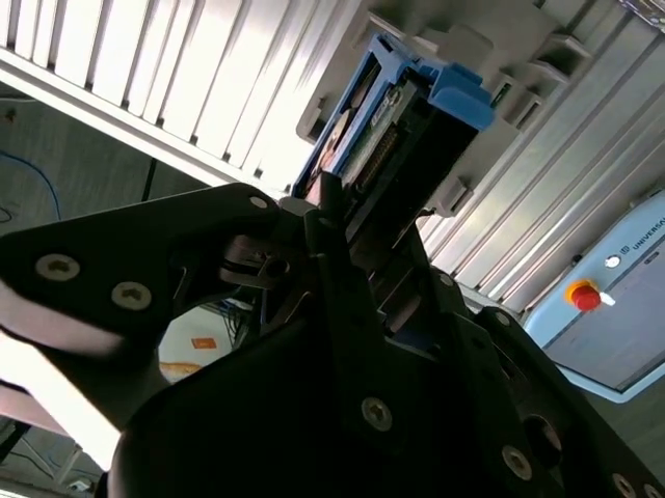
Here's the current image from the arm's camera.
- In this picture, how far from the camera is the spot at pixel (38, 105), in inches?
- About 49.6 in.
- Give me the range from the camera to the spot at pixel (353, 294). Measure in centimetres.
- About 9.1 cm.
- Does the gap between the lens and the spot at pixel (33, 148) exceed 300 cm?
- No.
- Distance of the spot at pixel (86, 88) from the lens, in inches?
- About 17.2 in.
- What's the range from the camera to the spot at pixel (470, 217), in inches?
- About 19.3 in.
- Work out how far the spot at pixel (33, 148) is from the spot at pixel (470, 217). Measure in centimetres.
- About 144.4 cm.
